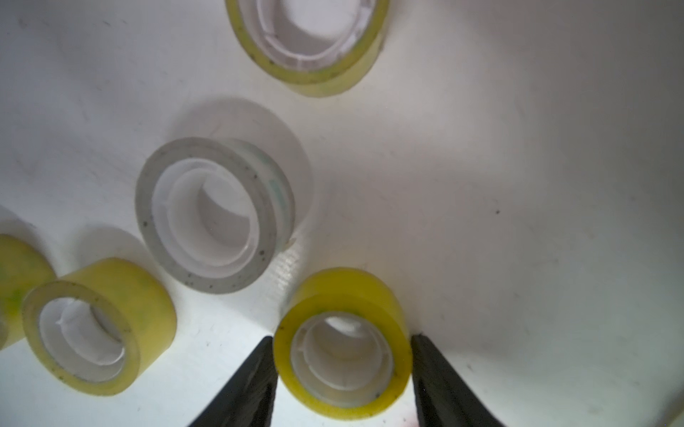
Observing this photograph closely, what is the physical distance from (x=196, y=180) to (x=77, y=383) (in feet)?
0.311

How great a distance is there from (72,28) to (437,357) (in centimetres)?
15.6

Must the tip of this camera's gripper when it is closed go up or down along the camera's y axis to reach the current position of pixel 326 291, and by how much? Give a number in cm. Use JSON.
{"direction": "up", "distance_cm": 2.7}

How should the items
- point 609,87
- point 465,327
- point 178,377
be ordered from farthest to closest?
point 178,377, point 465,327, point 609,87

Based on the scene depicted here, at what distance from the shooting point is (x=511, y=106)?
72 millimetres

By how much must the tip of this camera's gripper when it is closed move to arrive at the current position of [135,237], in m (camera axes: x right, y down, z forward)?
(-0.083, -0.041, 0.000)

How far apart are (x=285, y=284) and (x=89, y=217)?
0.266 feet

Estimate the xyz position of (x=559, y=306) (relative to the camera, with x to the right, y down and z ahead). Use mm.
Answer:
(79, 32, 86)

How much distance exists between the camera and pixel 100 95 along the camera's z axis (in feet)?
0.268

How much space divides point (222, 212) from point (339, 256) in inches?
1.83

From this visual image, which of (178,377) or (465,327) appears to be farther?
(178,377)

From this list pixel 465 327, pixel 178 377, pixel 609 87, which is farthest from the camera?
pixel 178 377

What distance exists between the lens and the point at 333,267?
0.299 ft

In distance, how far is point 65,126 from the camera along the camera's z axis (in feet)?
0.280

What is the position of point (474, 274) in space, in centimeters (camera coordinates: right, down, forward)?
(4.8, 2.1, 8.6)

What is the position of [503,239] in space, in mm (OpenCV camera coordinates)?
(56, 9, 82)

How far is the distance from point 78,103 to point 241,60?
0.061 meters

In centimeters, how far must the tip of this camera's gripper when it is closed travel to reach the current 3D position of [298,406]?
3.9

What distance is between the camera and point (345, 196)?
0.274 feet

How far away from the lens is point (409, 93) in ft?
0.240

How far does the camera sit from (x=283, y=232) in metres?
0.078

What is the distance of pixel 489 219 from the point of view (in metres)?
0.081

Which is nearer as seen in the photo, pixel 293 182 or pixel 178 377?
pixel 293 182

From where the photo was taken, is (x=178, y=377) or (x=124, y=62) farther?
(x=178, y=377)

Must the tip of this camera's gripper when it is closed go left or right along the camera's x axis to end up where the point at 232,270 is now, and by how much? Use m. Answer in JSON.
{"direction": "left", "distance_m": 0.037}

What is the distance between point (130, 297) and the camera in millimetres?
90

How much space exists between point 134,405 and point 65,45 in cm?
14.8
